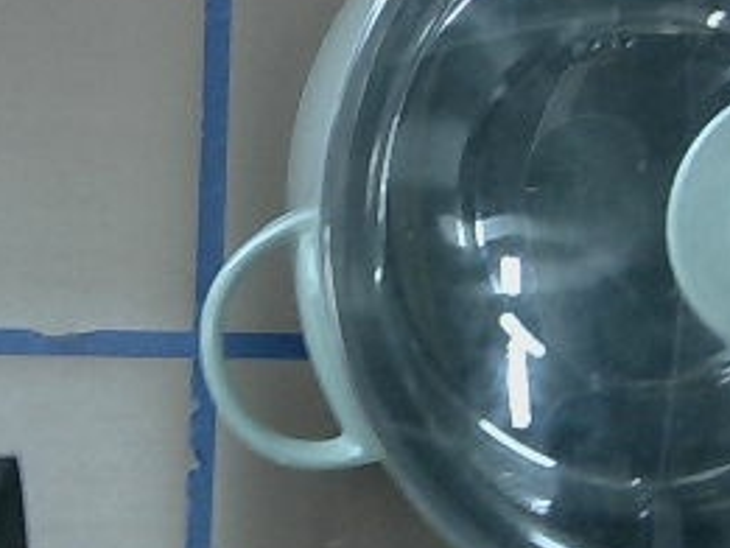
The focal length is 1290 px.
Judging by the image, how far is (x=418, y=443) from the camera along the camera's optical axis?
0.364 m

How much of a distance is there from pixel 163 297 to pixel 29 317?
0.158 feet

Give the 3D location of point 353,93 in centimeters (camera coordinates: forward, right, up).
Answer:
(35.3, -0.3, 5.0)

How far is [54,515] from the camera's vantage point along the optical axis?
465 mm

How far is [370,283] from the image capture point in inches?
14.39

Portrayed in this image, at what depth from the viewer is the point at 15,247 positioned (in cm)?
45.8

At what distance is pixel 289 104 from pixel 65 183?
85 mm

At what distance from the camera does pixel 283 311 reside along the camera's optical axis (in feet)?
1.536

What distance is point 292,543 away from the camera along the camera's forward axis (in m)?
0.475

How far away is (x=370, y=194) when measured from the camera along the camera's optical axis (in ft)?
1.186

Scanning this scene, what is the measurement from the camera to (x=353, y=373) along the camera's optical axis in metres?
0.364

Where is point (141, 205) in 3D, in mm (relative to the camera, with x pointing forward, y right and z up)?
(462, -81, 25)

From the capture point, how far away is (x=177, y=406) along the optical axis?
46.8 cm

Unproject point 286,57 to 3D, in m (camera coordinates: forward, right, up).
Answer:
(0.465, -0.028, 0.079)

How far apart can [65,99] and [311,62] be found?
90mm
